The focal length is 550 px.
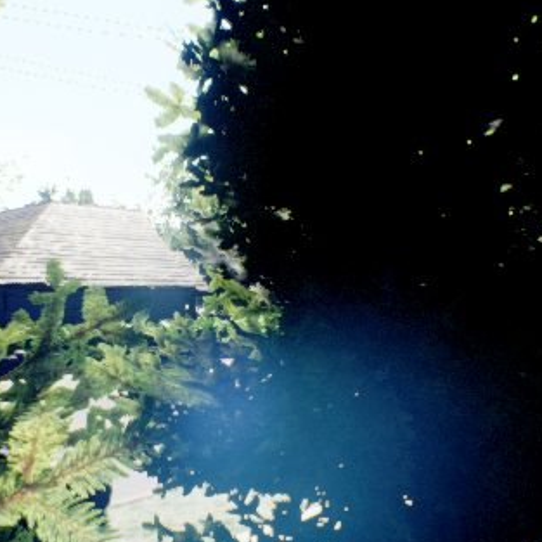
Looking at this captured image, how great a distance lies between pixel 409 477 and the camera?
4038 mm

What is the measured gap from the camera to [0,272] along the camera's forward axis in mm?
22102

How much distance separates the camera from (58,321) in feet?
6.97

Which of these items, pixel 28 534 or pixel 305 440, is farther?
pixel 305 440

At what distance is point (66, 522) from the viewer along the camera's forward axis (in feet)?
3.84

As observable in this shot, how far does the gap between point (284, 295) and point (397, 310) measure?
96 centimetres

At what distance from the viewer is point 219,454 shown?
4.43 meters

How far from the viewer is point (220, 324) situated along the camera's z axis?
2792 cm

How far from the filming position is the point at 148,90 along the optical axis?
5974mm

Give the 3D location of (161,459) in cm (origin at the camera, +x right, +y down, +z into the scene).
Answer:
(-90, 157, 441)

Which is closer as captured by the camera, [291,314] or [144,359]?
[144,359]

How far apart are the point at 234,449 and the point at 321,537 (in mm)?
1112

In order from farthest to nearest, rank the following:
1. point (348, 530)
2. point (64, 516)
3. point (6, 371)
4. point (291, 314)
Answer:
point (6, 371) → point (291, 314) → point (348, 530) → point (64, 516)

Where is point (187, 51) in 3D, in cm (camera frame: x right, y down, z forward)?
(-62, -157, 413)

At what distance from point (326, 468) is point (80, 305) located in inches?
889

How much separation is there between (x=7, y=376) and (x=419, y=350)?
2178 millimetres

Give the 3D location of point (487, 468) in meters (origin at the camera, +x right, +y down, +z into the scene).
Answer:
(1.17, 1.09, 3.15)

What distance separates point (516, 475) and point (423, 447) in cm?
65

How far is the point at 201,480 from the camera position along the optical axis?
14.1 ft

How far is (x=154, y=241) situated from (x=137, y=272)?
12.5 ft

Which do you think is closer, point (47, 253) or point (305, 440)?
point (305, 440)

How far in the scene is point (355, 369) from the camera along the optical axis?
338cm

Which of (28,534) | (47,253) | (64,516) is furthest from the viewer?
(47,253)
